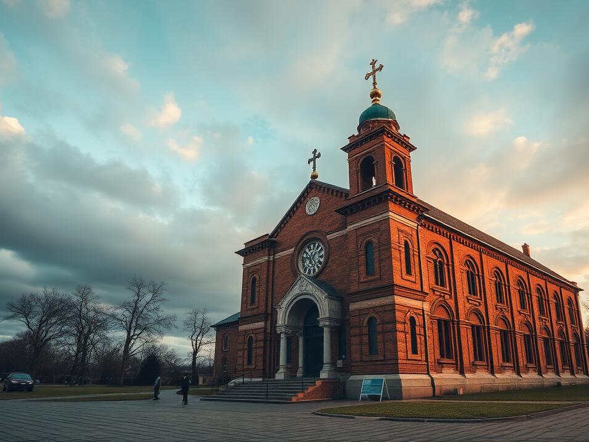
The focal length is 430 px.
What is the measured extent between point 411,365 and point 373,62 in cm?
1925

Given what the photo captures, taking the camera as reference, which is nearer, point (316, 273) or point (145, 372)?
point (316, 273)

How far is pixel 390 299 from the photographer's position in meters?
21.6

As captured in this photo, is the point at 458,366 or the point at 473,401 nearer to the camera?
the point at 473,401

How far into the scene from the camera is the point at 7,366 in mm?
72463

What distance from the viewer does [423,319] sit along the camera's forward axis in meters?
22.7

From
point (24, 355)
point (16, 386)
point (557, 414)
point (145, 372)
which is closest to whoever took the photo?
point (557, 414)

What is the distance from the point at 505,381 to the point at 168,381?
44.4m

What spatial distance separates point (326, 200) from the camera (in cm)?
2820

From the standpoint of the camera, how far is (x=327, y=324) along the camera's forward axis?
77.5ft

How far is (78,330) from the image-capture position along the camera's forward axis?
180ft

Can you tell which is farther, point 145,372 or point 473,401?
point 145,372

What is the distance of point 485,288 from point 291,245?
44.7 feet

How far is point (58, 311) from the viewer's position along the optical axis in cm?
5329

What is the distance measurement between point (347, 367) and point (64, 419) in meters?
14.5

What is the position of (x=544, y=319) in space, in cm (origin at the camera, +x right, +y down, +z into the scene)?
(2144, 844, 3547)

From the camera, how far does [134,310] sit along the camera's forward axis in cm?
4717

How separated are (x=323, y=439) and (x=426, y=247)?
18989 millimetres

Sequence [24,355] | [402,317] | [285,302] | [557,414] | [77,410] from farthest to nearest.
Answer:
[24,355]
[285,302]
[402,317]
[77,410]
[557,414]

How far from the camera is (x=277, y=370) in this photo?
91.0ft

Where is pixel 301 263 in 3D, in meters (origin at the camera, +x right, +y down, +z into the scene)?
(0.53, 2.84, 28.77)

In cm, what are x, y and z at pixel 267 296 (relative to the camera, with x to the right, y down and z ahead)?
(-182, 520, 2999)

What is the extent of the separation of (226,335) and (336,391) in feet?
87.8
